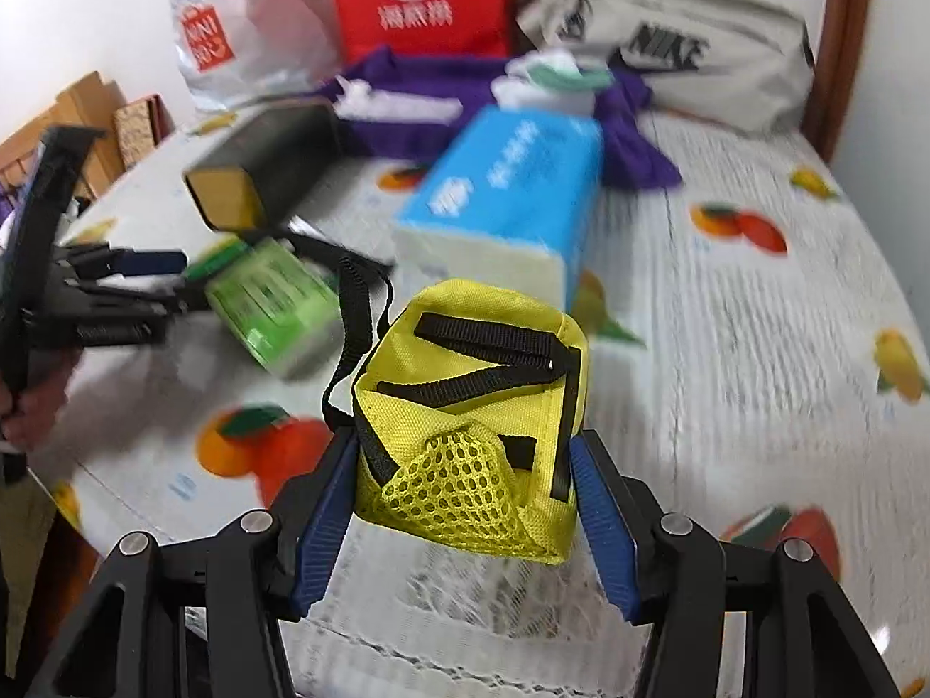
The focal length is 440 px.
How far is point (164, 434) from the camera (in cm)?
19.5
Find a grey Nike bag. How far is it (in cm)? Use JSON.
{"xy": [728, 58], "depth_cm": 35.2}
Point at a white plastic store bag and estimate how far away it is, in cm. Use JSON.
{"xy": [246, 39], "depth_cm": 42.2}
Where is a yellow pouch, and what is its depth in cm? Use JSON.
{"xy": [471, 389], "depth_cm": 12.9}
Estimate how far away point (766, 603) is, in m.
0.05
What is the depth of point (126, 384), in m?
0.22
